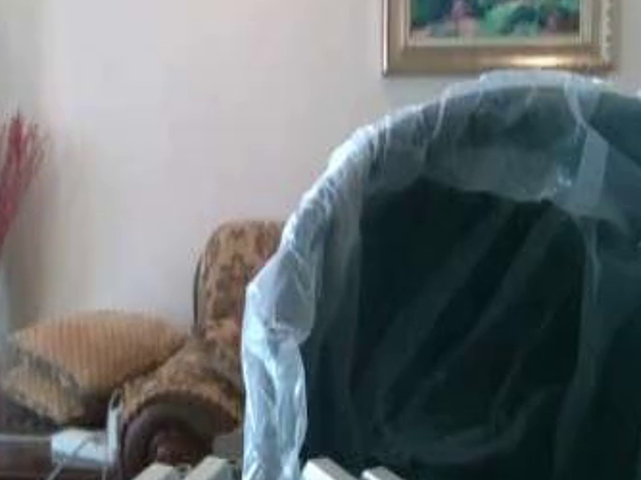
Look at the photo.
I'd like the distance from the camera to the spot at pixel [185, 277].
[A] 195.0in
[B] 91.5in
B
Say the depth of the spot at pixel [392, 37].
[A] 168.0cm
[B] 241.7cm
B
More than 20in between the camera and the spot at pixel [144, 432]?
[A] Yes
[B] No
A
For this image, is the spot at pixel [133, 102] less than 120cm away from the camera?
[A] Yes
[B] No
B
